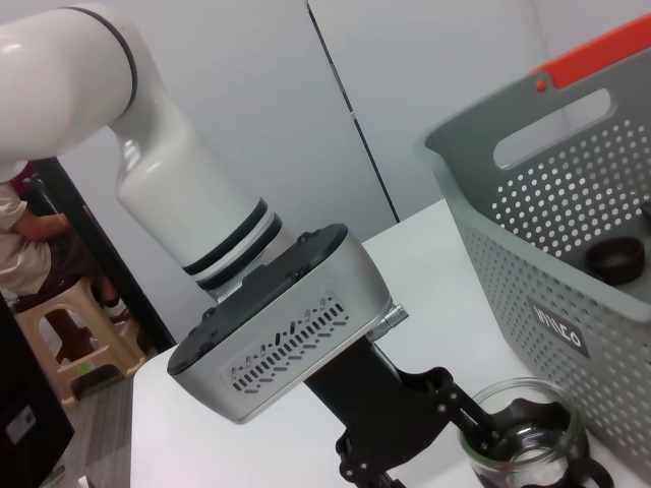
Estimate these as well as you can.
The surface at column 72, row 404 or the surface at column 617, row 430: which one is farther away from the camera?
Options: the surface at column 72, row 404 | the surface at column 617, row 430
the surface at column 72, row 404
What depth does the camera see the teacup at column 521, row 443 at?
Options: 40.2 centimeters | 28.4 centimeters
40.2 centimeters
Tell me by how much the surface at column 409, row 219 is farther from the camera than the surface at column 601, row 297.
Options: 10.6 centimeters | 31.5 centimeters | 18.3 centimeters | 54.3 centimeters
54.3 centimeters
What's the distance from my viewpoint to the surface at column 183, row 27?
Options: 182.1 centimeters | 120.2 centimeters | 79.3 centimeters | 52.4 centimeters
79.3 centimeters
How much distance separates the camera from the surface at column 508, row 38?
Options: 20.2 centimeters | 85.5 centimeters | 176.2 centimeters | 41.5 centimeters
85.5 centimeters
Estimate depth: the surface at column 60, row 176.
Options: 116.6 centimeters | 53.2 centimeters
116.6 centimeters
